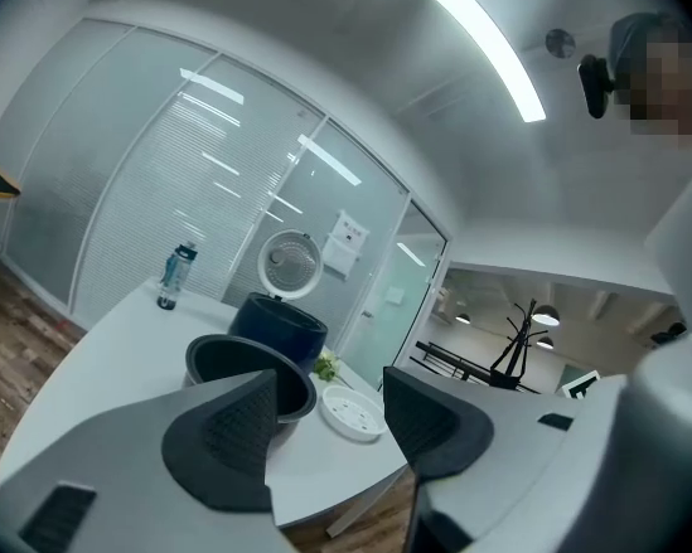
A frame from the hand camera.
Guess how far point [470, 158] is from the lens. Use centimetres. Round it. About 187 centimetres
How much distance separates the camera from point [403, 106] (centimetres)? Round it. About 153 centimetres
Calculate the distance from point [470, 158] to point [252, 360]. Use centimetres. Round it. About 278 centimetres
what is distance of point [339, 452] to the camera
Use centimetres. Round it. About 34 centimetres
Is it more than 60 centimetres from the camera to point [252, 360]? No
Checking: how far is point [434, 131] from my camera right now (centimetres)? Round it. About 174 centimetres
